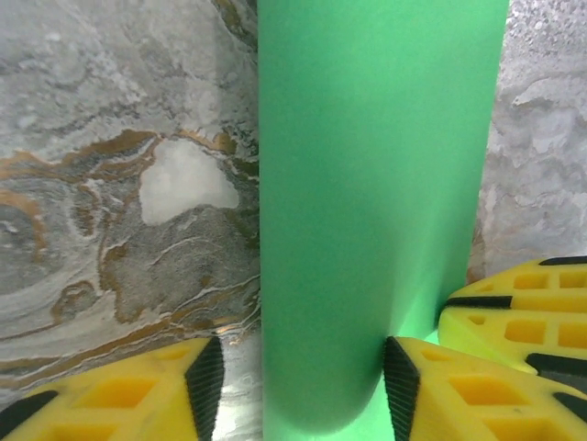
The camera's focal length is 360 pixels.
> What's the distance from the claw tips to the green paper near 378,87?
68 millimetres.
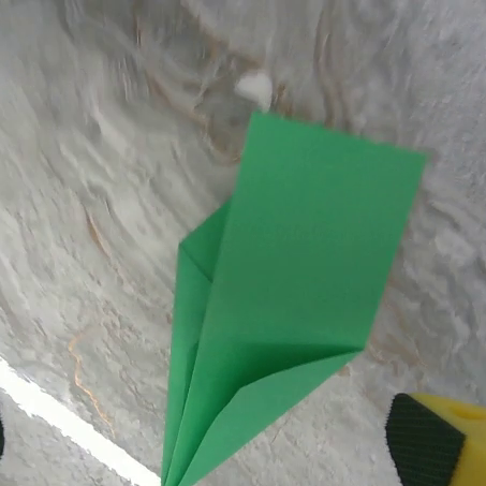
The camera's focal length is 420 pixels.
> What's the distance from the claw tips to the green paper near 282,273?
106 millimetres.
